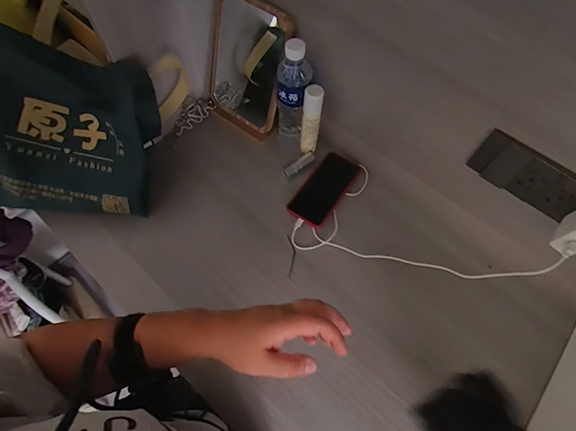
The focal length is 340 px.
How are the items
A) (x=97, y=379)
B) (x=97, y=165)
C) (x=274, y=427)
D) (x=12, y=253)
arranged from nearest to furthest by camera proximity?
(x=97, y=379)
(x=274, y=427)
(x=97, y=165)
(x=12, y=253)

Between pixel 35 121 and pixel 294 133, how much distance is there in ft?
1.443

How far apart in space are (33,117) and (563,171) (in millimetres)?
760

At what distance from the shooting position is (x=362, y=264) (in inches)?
23.06

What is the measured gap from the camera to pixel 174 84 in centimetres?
60.1

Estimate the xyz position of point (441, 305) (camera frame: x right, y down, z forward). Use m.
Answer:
(0.246, 0.145, 0.548)

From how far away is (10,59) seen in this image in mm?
499

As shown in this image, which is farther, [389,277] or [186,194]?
[186,194]

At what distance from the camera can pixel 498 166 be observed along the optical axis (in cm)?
47.3

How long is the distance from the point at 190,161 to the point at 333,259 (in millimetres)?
340

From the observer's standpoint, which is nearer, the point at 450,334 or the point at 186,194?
the point at 450,334

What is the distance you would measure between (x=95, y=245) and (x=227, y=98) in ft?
1.337

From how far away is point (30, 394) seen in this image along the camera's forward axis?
0.927 ft

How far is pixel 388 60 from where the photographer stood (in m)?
0.621

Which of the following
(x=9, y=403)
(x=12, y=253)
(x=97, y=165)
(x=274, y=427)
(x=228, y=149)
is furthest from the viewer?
(x=12, y=253)

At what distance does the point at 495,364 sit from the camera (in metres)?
0.511

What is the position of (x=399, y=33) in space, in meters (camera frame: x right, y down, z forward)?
(0.195, -0.316, 0.595)

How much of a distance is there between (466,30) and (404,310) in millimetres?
477

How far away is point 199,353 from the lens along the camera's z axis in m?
0.352

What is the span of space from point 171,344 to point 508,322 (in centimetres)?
48.2

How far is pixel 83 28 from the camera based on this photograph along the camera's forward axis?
0.553 metres

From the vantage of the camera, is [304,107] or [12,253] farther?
[12,253]

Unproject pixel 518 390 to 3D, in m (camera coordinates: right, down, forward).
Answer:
(0.340, 0.259, 0.506)
